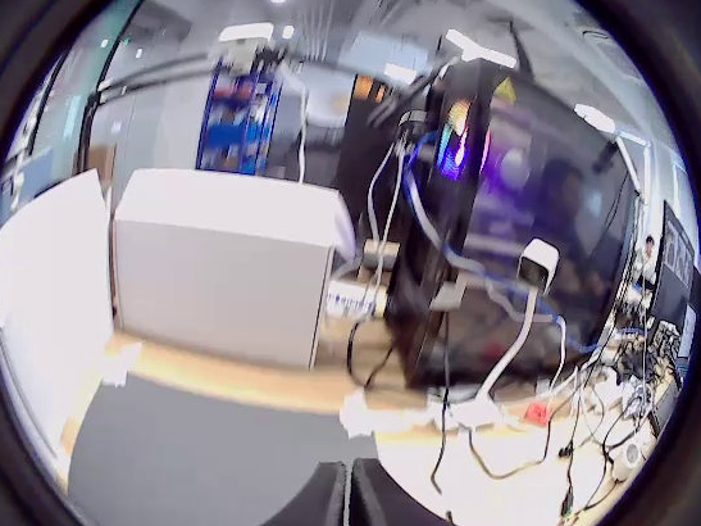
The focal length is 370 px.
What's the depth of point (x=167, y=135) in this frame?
3.409 m

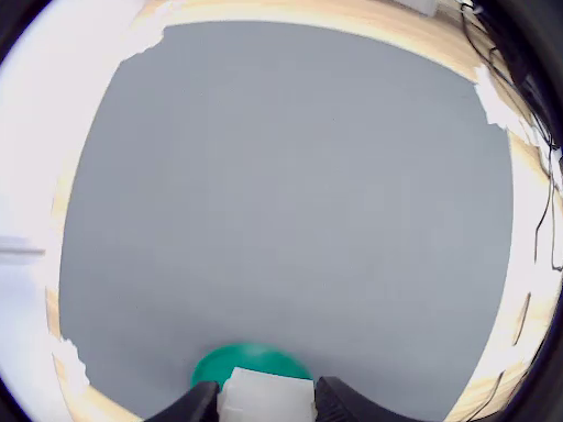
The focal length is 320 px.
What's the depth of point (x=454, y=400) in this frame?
0.157 m

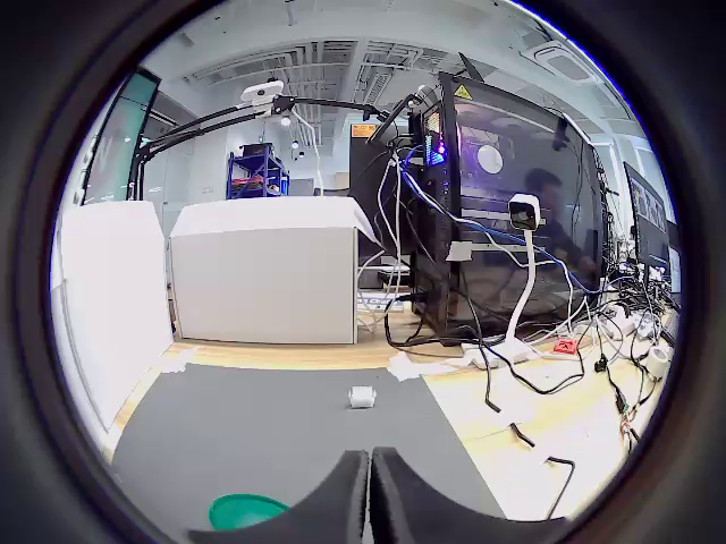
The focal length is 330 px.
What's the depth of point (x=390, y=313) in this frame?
0.699 m

